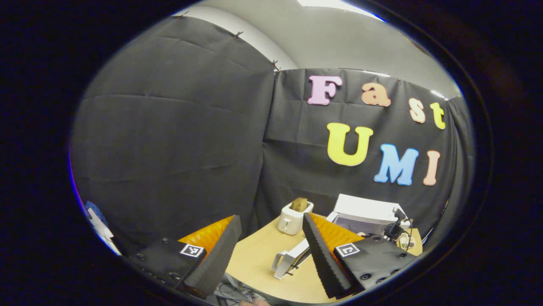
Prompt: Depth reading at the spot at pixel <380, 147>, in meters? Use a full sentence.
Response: The z-distance from the camera to the spot at pixel <380, 147> is 0.79 m.

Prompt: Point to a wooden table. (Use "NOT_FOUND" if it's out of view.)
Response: <258, 254>

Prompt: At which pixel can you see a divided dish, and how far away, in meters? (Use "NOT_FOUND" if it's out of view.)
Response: NOT_FOUND

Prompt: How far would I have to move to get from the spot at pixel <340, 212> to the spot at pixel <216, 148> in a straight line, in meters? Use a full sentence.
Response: The spot at pixel <216, 148> lies at a distance from the spot at pixel <340, 212> of about 0.78 m.

